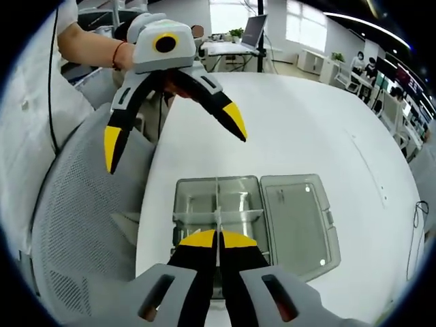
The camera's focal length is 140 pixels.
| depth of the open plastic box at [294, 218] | 18 cm |
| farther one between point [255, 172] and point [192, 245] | Point [255, 172] |
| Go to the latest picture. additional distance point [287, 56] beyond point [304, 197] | 310 cm |
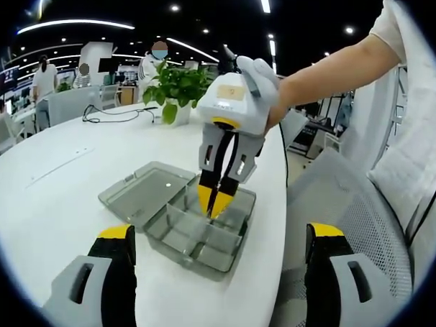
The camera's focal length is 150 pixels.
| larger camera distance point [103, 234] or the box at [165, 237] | The box at [165, 237] |
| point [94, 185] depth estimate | 25 cm |
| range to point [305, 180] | 33 cm |
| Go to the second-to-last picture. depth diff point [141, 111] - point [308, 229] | 59 cm |
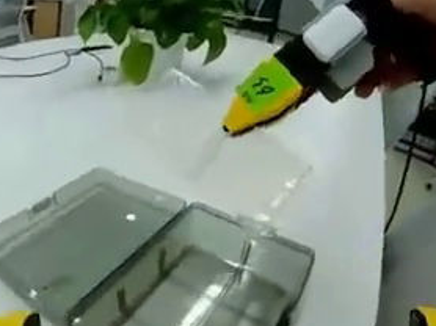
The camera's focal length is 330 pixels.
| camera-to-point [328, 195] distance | 43 cm |
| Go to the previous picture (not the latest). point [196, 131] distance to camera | 65 cm |
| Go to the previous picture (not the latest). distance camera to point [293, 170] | 212 cm |
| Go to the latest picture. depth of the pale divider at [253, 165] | 47 cm |
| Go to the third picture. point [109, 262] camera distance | 24 cm |
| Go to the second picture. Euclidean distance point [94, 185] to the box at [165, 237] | 21 cm |
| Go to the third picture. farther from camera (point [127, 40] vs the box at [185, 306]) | Point [127, 40] |
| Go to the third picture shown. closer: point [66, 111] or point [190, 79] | Point [66, 111] |
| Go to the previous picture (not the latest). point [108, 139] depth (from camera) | 45 cm |
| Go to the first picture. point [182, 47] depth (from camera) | 12 cm |
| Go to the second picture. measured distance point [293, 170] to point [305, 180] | 202 cm |
